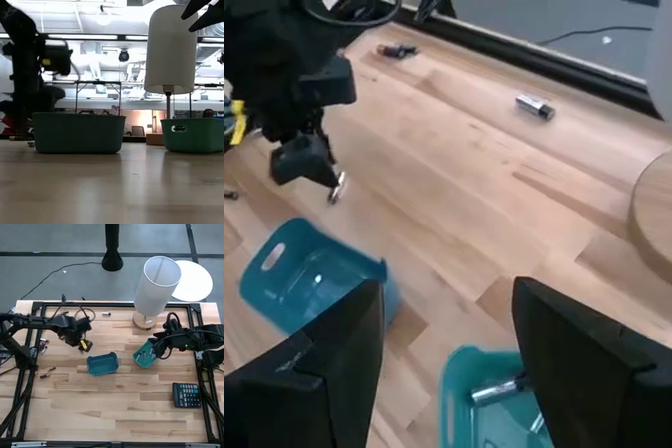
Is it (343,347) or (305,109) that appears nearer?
(343,347)

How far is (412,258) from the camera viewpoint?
0.429 metres

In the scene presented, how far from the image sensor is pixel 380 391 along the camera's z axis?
36.5 cm

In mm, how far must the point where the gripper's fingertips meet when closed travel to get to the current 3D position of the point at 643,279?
303

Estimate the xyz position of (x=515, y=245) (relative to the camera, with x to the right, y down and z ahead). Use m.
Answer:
(0.066, 0.022, 0.407)

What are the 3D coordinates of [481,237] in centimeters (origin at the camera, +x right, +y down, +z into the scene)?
(3.3, 1.3, 42.2)

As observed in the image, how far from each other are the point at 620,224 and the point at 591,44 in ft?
5.395

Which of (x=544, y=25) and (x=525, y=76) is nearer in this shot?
(x=525, y=76)

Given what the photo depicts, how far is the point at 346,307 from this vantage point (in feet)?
0.272

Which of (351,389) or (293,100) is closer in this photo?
(351,389)

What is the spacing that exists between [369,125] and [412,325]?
0.299 meters

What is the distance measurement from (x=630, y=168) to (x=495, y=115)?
17.0 centimetres

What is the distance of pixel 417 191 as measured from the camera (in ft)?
1.556

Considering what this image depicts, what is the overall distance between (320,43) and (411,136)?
0.208m

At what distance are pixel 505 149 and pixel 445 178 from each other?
3.04 inches

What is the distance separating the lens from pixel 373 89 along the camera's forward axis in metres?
0.596

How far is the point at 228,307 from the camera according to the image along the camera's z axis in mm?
457

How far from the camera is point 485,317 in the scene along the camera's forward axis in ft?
1.238

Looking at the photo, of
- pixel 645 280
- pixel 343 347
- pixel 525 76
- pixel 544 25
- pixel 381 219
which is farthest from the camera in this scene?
pixel 544 25

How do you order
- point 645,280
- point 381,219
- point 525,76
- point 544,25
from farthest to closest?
point 544,25
point 525,76
point 381,219
point 645,280

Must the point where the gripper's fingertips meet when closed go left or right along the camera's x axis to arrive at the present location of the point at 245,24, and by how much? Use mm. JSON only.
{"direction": "left", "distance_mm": 160}

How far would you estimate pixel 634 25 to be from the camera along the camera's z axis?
1.762 metres

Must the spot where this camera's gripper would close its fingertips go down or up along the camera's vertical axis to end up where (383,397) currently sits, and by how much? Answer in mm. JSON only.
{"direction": "down", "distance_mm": 139}

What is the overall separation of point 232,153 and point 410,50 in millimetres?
320

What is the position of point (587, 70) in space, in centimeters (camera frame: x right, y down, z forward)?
(16.1, -18.0, 48.4)

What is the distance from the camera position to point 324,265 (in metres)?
0.447

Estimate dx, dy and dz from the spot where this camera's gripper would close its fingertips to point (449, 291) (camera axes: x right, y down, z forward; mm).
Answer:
(-1, 48, 290)
